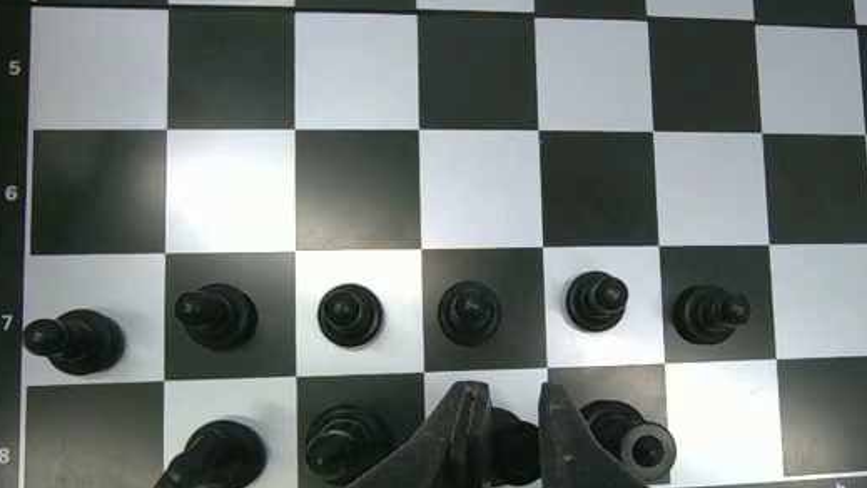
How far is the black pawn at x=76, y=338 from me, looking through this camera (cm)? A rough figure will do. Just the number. 17
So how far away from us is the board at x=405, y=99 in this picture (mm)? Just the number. 190
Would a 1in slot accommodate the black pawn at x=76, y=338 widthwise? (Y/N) Y.
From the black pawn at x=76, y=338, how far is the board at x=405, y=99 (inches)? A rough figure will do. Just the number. 4
